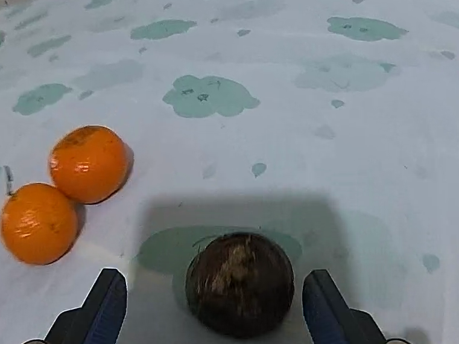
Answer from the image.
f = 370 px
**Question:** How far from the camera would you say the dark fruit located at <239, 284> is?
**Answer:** 11.7 cm.

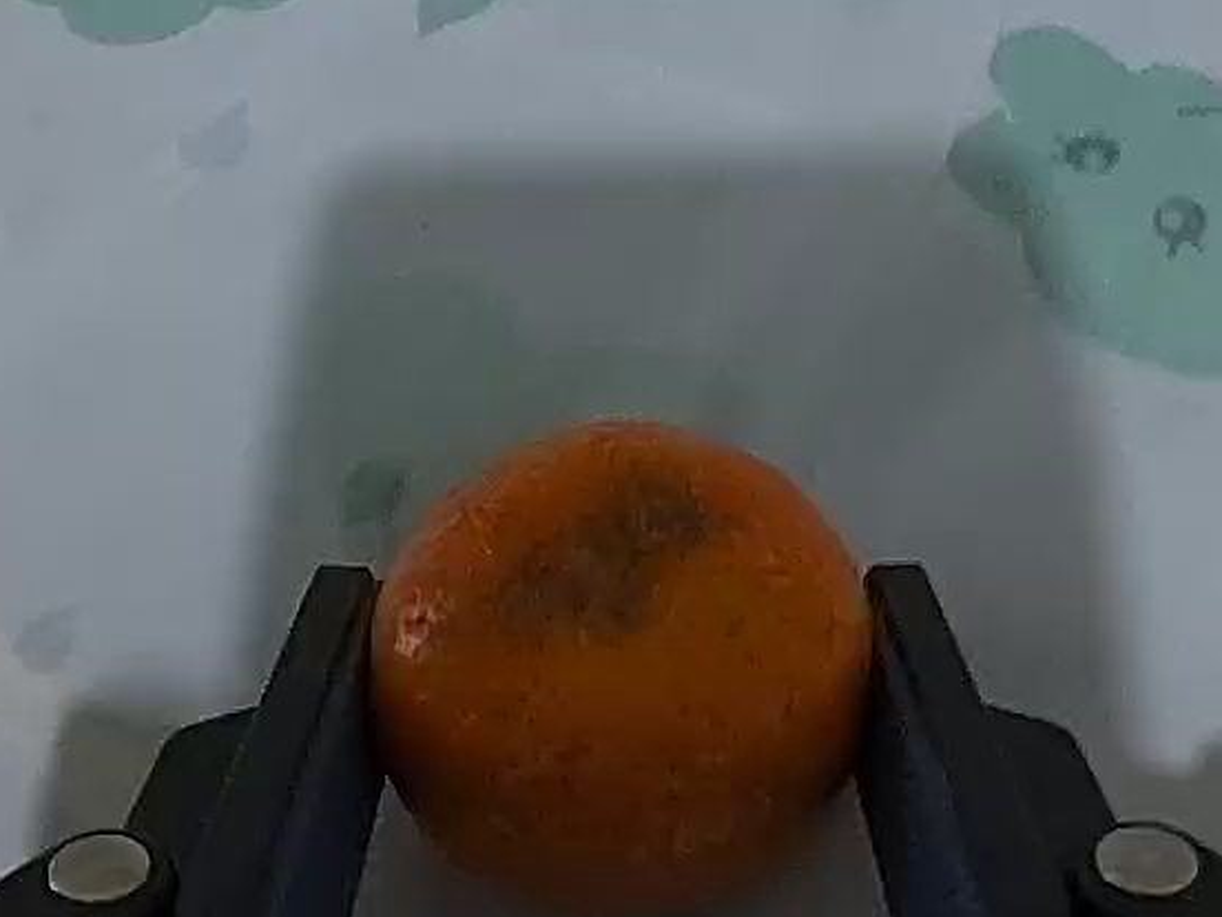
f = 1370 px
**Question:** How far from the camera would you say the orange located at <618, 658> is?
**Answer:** 9.7 cm.

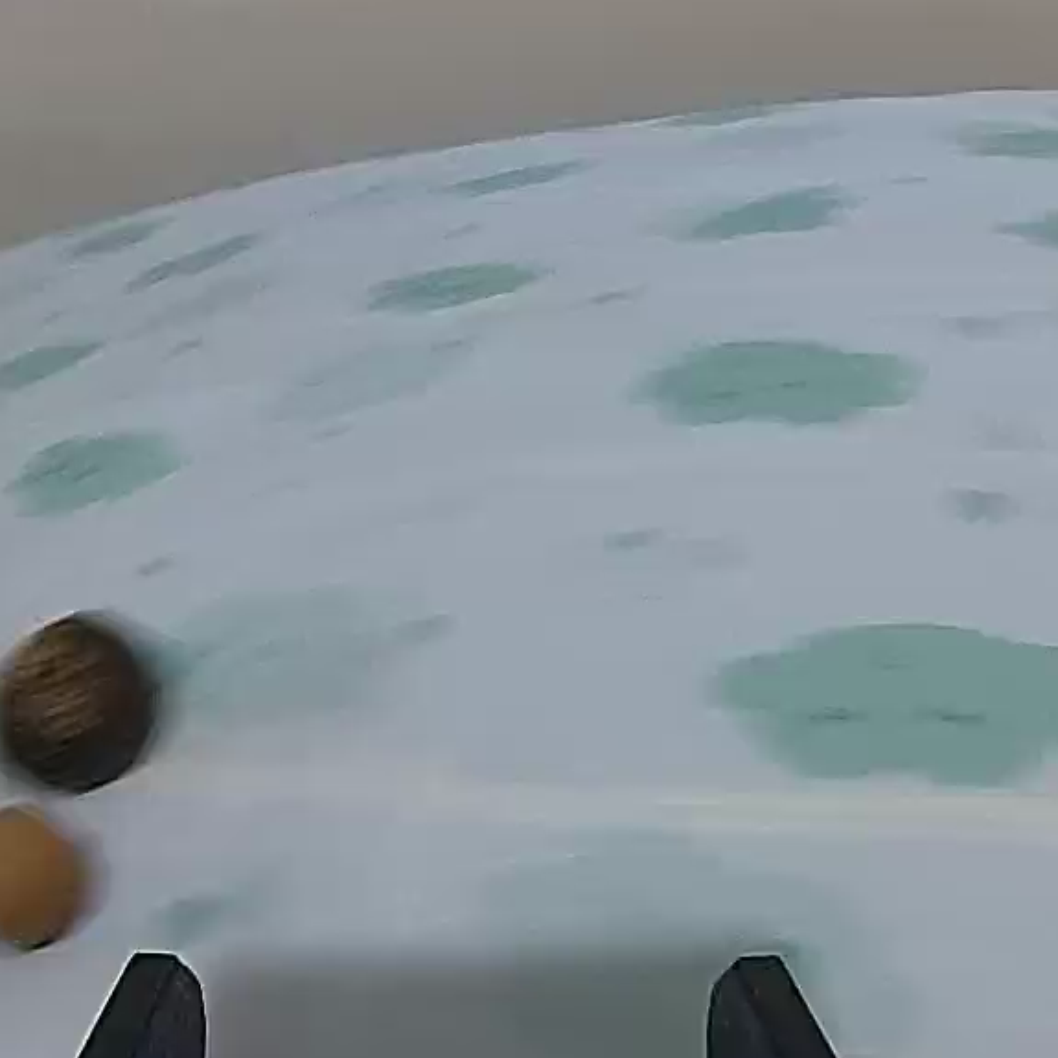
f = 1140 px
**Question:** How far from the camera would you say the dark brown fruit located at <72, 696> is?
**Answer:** 21.2 cm.

